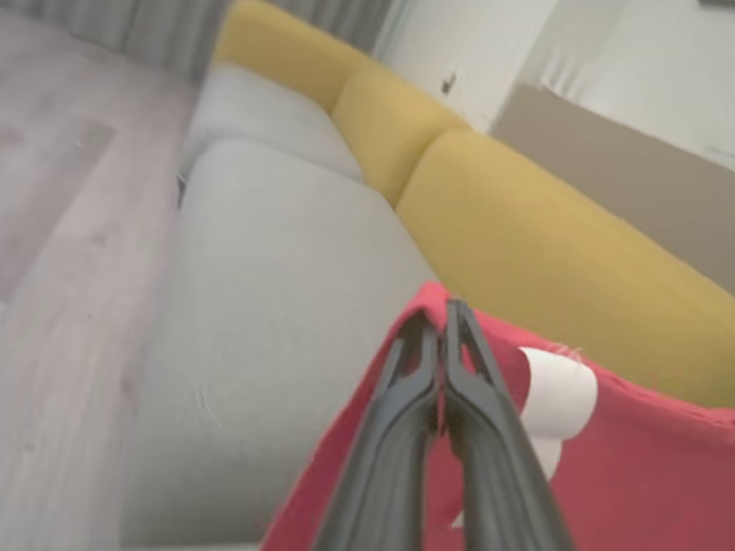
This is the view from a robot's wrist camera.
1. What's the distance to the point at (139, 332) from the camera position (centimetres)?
110cm
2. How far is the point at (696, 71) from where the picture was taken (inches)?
52in
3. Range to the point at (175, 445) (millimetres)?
546mm
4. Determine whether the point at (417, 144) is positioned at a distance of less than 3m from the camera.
Yes
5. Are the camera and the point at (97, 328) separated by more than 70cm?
Yes
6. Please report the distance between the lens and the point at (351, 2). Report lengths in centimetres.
327cm
